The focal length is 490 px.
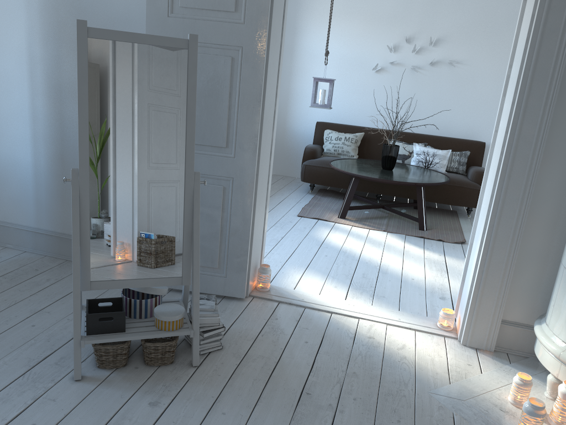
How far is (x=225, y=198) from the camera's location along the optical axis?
2881 mm

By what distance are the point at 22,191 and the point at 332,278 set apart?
7.37 ft

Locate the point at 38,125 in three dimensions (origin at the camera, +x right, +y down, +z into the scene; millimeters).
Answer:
(-1599, -630, 3212)

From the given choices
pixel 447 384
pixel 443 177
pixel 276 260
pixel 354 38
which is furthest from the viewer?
pixel 354 38

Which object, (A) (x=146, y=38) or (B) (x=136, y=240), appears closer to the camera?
(A) (x=146, y=38)

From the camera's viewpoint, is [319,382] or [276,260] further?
[276,260]

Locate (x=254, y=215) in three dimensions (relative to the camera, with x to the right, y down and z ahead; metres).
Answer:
(-0.17, -0.04, 2.97)

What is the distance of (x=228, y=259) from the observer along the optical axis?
2.98 metres

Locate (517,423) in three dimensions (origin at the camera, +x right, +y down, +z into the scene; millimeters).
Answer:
(1035, 888, 2163)

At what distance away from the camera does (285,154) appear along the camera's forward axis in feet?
22.8

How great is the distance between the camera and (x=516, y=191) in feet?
8.25

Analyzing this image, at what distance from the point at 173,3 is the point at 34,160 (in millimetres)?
1480

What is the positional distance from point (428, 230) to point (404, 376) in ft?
9.09

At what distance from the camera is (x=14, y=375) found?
213 cm

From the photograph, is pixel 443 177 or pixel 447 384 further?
pixel 443 177

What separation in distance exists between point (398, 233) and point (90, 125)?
3.40 meters

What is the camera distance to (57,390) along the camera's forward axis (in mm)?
2068

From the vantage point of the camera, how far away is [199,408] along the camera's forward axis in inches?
80.8

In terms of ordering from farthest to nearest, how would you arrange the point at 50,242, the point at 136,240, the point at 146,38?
1. the point at 50,242
2. the point at 136,240
3. the point at 146,38

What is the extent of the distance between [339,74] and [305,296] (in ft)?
13.6

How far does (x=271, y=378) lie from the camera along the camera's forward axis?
2.30 m

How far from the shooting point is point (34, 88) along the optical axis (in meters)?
3.15

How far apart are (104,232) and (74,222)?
0.14 meters
